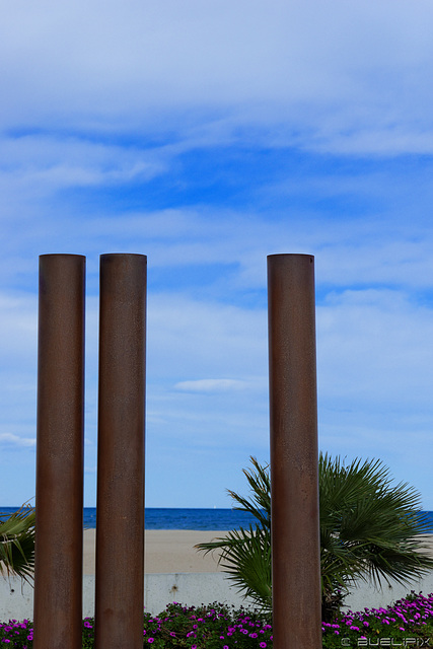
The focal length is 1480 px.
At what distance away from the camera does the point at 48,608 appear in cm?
1169

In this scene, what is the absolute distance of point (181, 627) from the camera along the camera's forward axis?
15109 mm

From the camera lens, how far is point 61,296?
475 inches

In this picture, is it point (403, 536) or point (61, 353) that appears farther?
point (403, 536)

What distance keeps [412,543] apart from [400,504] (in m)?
0.39

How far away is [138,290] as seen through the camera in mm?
12141

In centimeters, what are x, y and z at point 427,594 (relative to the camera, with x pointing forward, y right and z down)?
(1916, 273, 349)

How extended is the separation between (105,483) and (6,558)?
1.29m

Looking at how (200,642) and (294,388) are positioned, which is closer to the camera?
(294,388)

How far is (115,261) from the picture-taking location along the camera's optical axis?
12109mm

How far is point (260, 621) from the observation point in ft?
50.8

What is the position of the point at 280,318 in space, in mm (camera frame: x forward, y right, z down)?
(12062, 520, -45)

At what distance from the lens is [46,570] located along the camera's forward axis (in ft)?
38.4

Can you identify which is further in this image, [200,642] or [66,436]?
[200,642]

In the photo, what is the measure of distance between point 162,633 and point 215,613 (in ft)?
4.14

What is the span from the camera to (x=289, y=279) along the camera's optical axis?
12.2 m

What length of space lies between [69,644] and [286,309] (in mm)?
3189

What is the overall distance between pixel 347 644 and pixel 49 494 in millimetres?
3963

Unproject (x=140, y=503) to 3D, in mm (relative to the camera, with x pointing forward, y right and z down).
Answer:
(11883, -610, 1435)

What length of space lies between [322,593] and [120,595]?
3.62 meters

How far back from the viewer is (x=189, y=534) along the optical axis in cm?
6712
